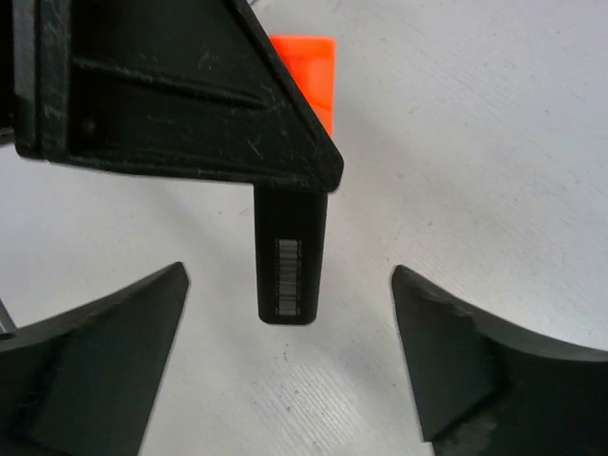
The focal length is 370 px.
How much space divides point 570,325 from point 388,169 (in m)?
0.154

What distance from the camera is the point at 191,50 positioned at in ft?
0.316

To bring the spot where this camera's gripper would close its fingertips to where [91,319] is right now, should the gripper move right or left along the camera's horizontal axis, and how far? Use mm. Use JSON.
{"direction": "left", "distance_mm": 45}

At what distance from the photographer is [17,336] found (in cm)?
7.8

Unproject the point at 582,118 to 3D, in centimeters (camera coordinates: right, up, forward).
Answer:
(19.3, 8.0, 25.5)

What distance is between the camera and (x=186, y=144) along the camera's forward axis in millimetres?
103

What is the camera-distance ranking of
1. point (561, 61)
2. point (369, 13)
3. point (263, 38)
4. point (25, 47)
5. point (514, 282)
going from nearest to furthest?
point (25, 47), point (263, 38), point (514, 282), point (561, 61), point (369, 13)

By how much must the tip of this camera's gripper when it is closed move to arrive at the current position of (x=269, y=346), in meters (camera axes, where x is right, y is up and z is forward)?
(-0.018, -0.063, 0.112)

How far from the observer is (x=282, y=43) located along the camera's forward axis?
0.365ft

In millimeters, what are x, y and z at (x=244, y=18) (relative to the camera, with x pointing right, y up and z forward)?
(-16, 56, 96)

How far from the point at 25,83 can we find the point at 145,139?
0.028 metres

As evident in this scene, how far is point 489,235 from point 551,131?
3.42 inches

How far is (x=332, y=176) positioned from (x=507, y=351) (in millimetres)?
73

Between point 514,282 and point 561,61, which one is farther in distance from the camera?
point 561,61

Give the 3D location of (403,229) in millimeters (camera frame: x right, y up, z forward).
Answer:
(70, 3, 262)

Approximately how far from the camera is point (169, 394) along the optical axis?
26.8 cm

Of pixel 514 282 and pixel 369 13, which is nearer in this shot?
pixel 514 282

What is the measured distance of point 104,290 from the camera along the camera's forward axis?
0.299 m

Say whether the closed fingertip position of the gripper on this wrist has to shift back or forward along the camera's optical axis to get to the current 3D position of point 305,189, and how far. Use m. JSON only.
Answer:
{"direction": "back", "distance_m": 0.028}

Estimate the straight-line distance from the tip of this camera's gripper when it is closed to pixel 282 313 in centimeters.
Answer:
1.6

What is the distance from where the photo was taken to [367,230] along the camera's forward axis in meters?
0.267

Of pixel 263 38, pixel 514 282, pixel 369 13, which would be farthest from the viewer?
pixel 369 13

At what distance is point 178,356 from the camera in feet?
0.897

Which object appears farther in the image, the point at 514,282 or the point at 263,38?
the point at 514,282

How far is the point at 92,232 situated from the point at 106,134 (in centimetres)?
25.5

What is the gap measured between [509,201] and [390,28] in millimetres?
169

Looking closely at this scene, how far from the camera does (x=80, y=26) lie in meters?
0.081
